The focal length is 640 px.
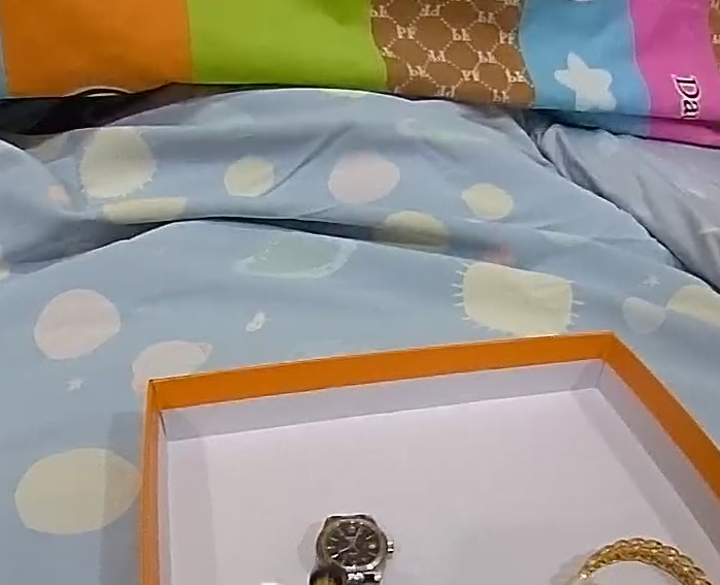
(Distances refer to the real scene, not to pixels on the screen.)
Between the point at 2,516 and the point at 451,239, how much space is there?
0.28 meters

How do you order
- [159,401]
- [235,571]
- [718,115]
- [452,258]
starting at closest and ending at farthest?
[235,571], [159,401], [452,258], [718,115]

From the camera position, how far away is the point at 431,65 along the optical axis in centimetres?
50.5

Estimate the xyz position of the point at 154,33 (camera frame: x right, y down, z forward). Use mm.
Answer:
(-139, -191, 412)

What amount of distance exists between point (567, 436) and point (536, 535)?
60mm

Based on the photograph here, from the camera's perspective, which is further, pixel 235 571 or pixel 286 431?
pixel 286 431

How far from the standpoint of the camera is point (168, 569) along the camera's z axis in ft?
0.60

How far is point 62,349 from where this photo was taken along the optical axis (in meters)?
0.30

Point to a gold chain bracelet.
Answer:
(674, 584)

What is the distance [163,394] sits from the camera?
235 mm

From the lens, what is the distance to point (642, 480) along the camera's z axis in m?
0.23

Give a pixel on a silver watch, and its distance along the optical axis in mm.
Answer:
[356,545], 196 mm

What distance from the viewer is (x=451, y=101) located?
1.715 feet

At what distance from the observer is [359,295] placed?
0.35 meters

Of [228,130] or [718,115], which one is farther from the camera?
[718,115]

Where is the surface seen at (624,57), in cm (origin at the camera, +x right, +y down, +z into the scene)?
(26.3, -24.8, 57.2)

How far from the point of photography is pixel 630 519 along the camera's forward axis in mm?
216

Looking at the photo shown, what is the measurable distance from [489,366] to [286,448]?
93 mm

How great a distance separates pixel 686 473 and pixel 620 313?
12.4cm
